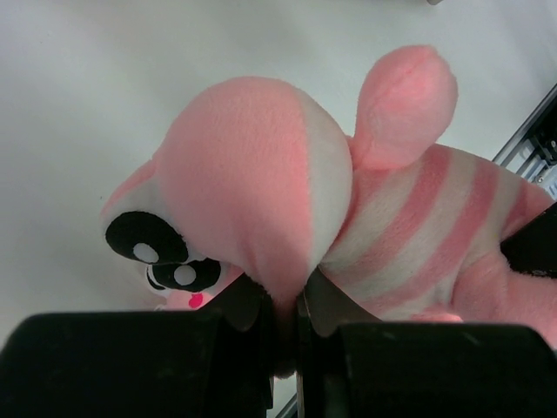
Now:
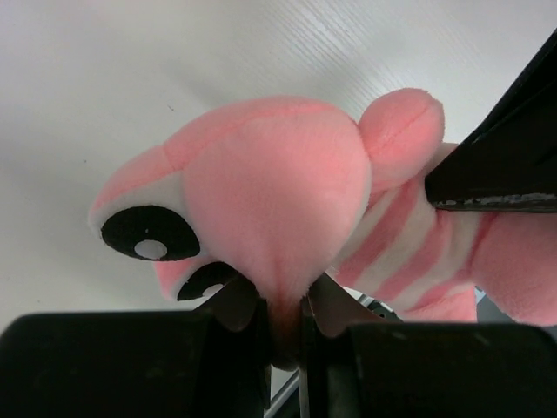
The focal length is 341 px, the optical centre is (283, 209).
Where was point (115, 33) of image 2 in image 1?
[152, 95]
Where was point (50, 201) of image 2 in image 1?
[59, 231]
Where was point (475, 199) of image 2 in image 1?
moved
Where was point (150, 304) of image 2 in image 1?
hidden
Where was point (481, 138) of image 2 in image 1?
moved
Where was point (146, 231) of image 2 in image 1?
moved
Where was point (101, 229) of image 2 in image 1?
moved
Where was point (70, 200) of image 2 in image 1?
[79, 232]
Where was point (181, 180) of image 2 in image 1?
moved
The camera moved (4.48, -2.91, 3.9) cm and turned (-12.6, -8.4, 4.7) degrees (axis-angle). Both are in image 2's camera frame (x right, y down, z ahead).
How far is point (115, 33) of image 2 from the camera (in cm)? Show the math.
Same point in image 1: (152, 95)
Lens distortion: small
Corrected for the turn = (152, 95) rotated by (12.6, 8.4, -4.7) degrees = (185, 22)
Disparity in x = 185 − 115 = 70 px
Pixels from centre = 185 − 283 = -98 px
Depth = (focal length × move right − pixels from centre × move ahead) ÷ disparity = (341 × 4.48 − (-98) × 3.9) ÷ 70 = (1527.68 − (-382.2)) ÷ 70 = 1909.88 ÷ 70 = 27.3 cm
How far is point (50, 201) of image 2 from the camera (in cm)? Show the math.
Same point in image 1: (59, 231)
Lens distortion: small
Corrected for the turn = (59, 231) rotated by (12.6, 8.4, -4.7) degrees = (123, 172)
Disparity in x = 123 − 50 = 73 px
Pixels from centre = 123 − 283 = -160 px
Depth = (focal length × move right − pixels from centre × move ahead) ÷ disparity = (341 × 4.48 − (-160) × 3.9) ÷ 73 = (1527.68 − (-624)) ÷ 73 = 2151.68 ÷ 73 = 29.5 cm
